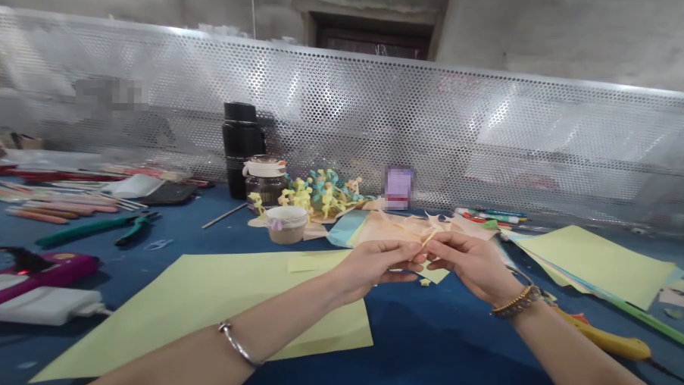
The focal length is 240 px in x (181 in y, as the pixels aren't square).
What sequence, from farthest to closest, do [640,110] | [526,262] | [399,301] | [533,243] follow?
[640,110] → [533,243] → [526,262] → [399,301]

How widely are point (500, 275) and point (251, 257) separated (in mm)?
365

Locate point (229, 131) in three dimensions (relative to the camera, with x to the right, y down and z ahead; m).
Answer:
(-0.258, -0.192, 0.641)

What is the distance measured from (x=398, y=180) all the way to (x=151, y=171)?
71.4 centimetres

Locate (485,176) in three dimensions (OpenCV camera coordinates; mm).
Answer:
(426, -66, 645)

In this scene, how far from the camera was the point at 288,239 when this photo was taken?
46.5cm

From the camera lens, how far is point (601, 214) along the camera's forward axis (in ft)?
2.249

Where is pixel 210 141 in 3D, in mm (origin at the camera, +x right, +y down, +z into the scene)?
(-487, -256, 1045)

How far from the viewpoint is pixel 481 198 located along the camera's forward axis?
67.9 cm

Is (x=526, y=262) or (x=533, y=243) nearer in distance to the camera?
(x=526, y=262)

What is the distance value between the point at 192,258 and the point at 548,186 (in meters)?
0.922

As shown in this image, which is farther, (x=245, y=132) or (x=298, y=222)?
(x=245, y=132)

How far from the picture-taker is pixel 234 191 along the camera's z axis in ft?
2.306

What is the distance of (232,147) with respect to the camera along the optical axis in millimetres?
649

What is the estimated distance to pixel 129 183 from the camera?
0.712m

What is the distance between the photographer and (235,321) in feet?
0.724

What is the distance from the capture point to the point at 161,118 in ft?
3.576

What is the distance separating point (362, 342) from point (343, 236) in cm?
25.7

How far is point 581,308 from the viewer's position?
11.04 inches

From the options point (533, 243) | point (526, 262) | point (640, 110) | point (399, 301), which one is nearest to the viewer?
point (399, 301)

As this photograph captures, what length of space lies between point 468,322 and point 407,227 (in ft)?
0.986

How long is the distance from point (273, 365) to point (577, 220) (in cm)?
90.3

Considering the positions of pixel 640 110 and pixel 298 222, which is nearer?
pixel 298 222
